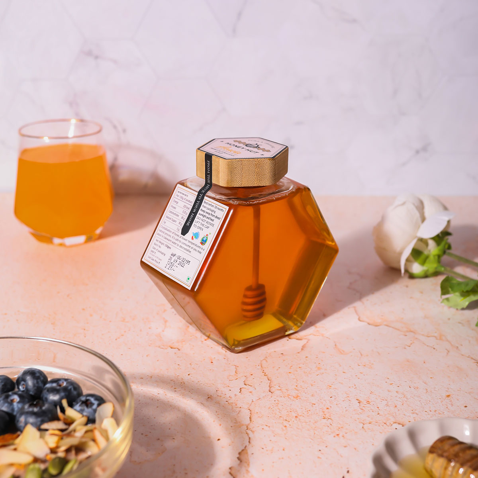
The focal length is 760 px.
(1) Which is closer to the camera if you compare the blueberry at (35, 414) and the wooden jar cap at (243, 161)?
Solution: blueberry
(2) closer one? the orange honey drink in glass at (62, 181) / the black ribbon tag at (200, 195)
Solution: black ribbon tag
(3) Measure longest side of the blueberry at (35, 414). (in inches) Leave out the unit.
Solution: 0.7
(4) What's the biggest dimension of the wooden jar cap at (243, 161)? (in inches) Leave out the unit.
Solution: 1.8
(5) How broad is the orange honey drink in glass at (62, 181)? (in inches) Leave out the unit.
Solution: 2.5
